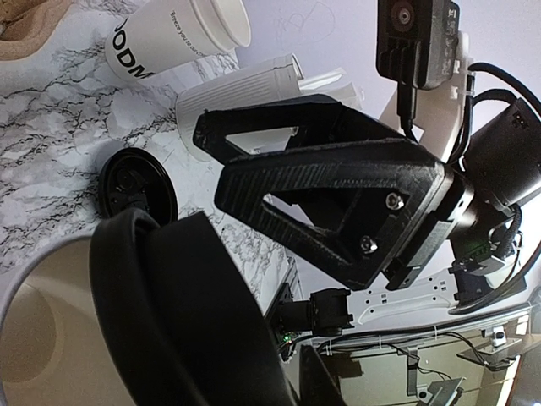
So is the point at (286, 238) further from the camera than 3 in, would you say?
Yes.
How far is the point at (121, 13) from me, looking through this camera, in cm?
23.5 cm.
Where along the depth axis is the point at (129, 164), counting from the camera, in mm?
227 mm.
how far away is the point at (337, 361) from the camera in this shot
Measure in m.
2.569 m.
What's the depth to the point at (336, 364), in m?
2.580 m.
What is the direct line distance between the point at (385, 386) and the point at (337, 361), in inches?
24.6 in.
